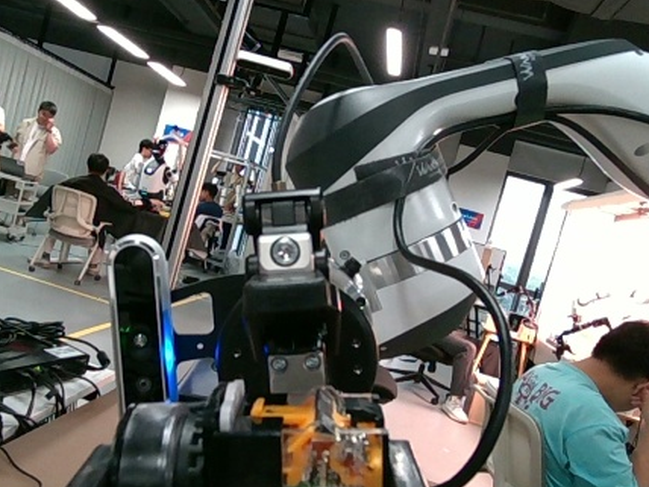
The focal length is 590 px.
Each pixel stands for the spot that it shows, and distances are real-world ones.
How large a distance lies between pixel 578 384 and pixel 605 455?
0.243 m

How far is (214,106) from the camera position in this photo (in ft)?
4.147

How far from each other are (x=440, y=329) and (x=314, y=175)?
5.38 inches

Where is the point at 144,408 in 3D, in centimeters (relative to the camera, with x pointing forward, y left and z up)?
(14.9, 4.6, -4.3)

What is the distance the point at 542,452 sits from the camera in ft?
5.167

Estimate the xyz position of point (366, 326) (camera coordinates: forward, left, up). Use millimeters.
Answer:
(294, -20, -41)

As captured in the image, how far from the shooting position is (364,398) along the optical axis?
16.1 cm

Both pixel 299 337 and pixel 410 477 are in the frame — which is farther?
pixel 299 337

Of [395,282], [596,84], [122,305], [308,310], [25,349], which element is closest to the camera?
[308,310]

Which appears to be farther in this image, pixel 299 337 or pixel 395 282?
pixel 395 282

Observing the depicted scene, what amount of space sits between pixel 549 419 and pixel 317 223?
164.5 cm

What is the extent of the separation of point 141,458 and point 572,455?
1611 millimetres

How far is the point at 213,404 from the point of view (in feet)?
0.492

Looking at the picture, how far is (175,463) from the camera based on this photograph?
137mm

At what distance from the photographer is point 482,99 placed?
1.390 feet

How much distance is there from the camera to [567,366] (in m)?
1.843

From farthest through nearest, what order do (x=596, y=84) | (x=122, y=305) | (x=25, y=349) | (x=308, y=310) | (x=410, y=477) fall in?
(x=25, y=349) > (x=596, y=84) > (x=122, y=305) > (x=308, y=310) > (x=410, y=477)

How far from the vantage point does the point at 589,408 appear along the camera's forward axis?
1.561 m

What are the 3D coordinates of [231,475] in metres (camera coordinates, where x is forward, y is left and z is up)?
(0.137, 0.022, -0.055)

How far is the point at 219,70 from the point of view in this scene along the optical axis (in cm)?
125.8

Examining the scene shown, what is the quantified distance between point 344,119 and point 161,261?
21.0 centimetres

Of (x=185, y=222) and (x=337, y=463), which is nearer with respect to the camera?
(x=337, y=463)

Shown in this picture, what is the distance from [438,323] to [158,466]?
291mm
